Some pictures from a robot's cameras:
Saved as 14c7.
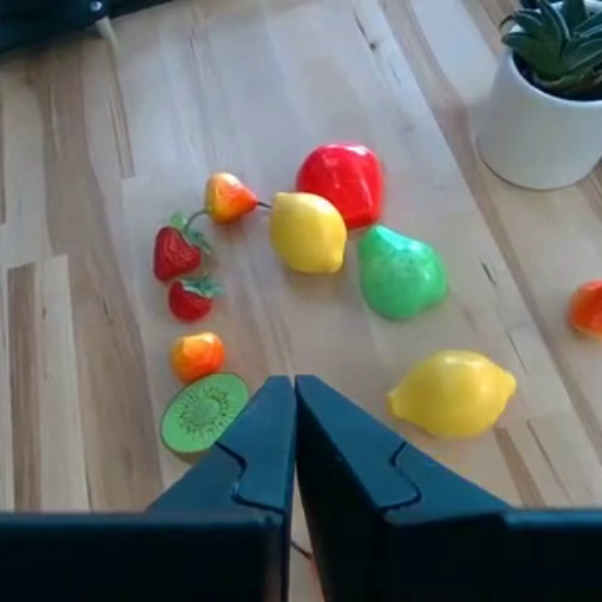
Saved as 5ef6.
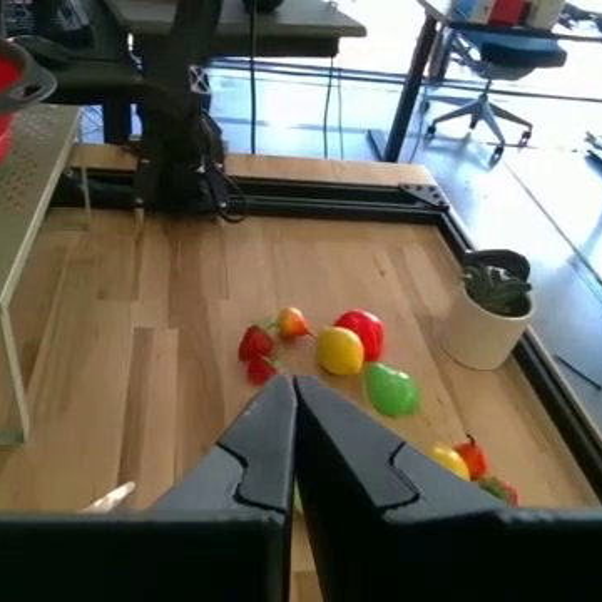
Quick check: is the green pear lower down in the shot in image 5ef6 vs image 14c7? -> Yes.
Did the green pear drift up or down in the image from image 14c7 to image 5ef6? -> Down.
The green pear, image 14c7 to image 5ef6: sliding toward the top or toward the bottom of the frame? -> Toward the bottom.
